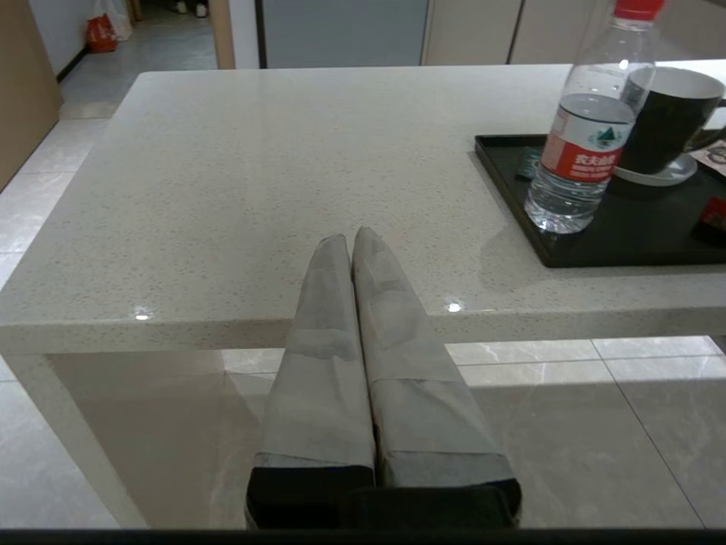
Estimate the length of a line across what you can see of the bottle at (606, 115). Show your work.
True span ~ 6.3 cm
Edge pixels: (560, 99), (632, 125)
Span in pixels = sqrt((632 - 560)**2 + (125 - 99)**2) = 77 px
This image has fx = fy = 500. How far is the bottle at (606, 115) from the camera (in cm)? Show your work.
Depth = focal length * true span / span in pixels = 500 * 6.3 / 77 = 40.9 cm
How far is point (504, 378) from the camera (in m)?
1.473
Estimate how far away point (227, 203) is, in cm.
55.8
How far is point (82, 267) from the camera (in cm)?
46.9
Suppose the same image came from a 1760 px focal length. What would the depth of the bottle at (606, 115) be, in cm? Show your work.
Depth = focal length * true span / span in pixels = 1760 * 6.3 / 77 = 144.0 cm
